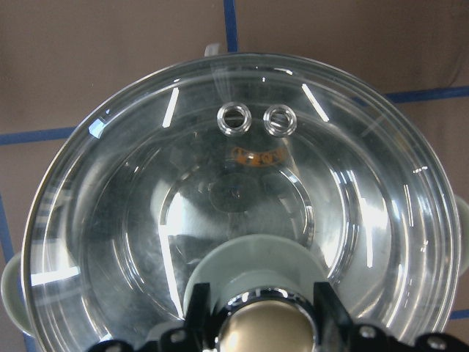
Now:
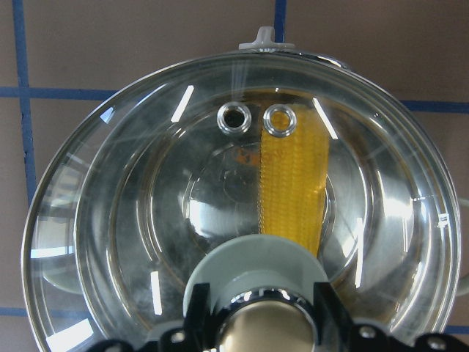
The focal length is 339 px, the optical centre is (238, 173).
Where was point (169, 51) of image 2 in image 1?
[125, 80]
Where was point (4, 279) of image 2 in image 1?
out of view
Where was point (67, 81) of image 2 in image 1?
[26, 124]
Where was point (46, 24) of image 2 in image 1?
out of view
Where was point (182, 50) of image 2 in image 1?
[138, 77]
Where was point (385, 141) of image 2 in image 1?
[348, 143]
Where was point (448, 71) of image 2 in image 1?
[405, 61]
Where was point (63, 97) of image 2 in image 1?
[24, 141]
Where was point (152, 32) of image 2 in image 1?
[105, 63]
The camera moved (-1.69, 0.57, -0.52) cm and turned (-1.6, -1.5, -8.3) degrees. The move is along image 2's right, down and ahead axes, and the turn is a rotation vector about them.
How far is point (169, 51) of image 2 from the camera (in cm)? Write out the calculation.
Same point in image 1: (125, 80)
Lens distortion: small
Without the rotation = (125, 80) rotated by (1.6, 1.5, 8.3) degrees = (149, 56)
Parallax in x = 149 − 169 = -20 px
Pixels from centre = 149 − 238 = -89 px
Depth = (focal length × move right − pixels from centre × move ahead) ÷ parallax = (339 × (-1.69) − (-89) × (-0.52)) ÷ (-20) = (-572.91 − 46.28) ÷ (-20) = -619.19 ÷ (-20) = 31.0 cm
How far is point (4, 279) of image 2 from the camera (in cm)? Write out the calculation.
Same point in image 1: out of view, so can't triangulate
Depth by eye ≈ 36.5 cm
